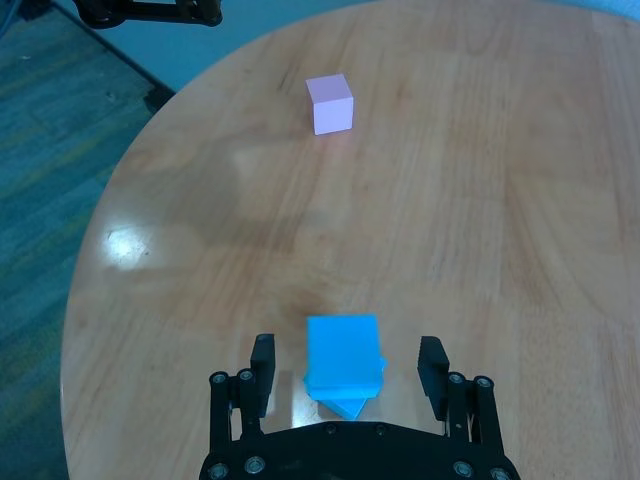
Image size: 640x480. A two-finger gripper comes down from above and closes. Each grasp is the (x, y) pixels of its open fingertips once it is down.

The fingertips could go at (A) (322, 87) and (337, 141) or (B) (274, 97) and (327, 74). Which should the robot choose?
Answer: A

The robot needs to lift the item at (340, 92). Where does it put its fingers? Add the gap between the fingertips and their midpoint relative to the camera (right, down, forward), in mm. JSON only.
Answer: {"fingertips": [[296, 118], [360, 107]], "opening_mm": 53, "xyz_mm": [7, -103, 316]}

